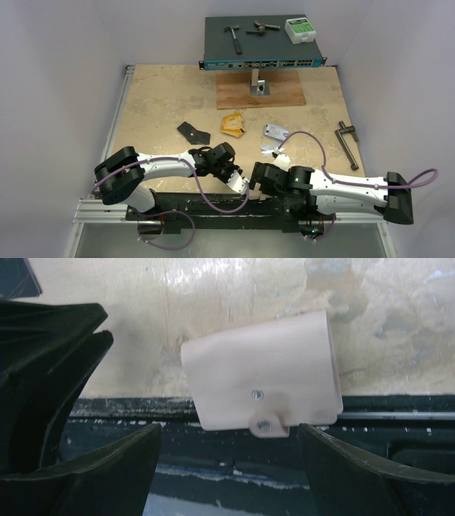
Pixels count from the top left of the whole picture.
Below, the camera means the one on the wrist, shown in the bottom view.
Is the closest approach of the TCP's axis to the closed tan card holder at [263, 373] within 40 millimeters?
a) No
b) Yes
b

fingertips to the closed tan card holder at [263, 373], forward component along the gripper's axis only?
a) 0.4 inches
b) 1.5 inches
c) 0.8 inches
b

